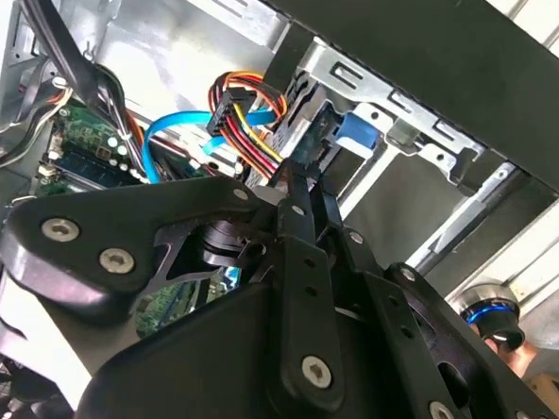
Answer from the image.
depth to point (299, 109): 187 mm
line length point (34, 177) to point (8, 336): 319 mm
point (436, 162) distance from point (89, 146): 275 mm
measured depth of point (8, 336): 74 mm
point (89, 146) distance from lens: 313 mm
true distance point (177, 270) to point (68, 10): 205 mm
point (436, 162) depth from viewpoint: 164 mm
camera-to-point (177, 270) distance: 101 mm
